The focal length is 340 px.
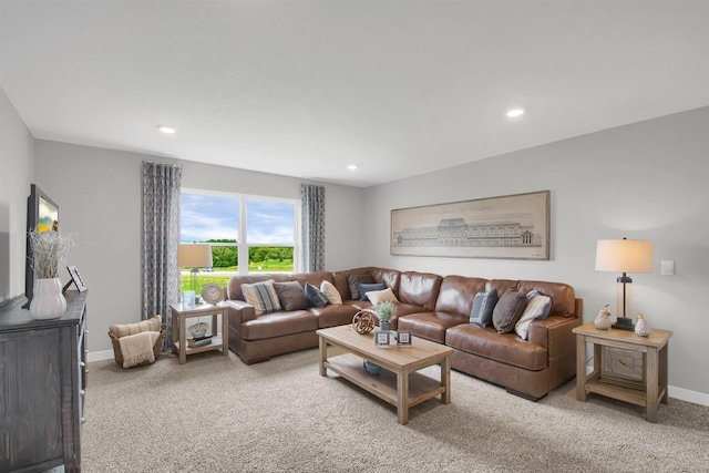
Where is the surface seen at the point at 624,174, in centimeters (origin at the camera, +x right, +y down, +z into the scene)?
(259, -59, 321)

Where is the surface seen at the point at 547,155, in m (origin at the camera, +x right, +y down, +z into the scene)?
(2.16, -0.90, 3.75)

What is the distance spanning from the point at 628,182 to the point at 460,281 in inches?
79.8

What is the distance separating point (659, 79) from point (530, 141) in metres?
1.38

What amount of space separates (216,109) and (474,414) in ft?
10.6

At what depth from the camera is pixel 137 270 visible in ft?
13.5

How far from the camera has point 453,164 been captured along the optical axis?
468 centimetres

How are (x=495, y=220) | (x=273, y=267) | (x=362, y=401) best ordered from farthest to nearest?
(x=273, y=267) → (x=495, y=220) → (x=362, y=401)

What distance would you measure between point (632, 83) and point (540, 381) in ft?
7.84

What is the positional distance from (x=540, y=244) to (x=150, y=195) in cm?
469

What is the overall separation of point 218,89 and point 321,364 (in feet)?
8.70

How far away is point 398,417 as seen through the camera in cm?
252

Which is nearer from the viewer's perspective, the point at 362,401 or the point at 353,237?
the point at 362,401

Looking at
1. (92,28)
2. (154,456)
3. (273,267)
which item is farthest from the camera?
(273,267)

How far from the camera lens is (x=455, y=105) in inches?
107

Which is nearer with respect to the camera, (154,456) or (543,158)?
(154,456)

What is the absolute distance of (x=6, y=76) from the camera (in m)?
2.24

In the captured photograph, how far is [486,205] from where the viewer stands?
4.35 meters

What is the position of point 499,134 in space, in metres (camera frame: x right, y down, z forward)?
(1.48, -1.04, 3.42)

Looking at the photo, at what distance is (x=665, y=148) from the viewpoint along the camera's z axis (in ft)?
9.77

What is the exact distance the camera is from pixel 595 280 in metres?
3.40

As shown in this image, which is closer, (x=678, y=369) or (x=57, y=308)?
(x=57, y=308)

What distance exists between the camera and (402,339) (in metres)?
2.95
